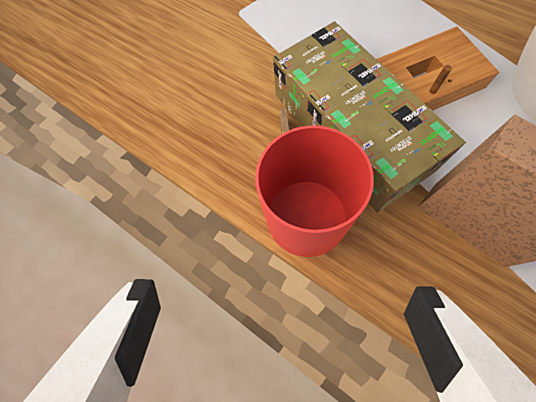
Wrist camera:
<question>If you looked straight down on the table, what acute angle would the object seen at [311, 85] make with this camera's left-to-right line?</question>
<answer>roughly 56°</answer>
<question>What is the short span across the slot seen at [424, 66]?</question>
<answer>roughly 2.1 centimeters</answer>
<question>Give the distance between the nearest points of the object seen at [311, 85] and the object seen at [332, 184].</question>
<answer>roughly 2.3 centimeters</answer>
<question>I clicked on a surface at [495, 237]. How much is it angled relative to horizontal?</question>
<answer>roughly 90°</answer>
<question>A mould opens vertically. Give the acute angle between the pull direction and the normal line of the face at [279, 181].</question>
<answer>roughly 89°</answer>
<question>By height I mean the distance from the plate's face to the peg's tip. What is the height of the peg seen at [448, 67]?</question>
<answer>roughly 4.1 centimeters</answer>
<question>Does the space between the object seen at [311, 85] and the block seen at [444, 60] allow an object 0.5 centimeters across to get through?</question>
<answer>yes</answer>
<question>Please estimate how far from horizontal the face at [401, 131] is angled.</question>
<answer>roughly 0°</answer>
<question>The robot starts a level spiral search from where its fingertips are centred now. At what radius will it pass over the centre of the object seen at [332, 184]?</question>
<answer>roughly 11.1 centimeters</answer>
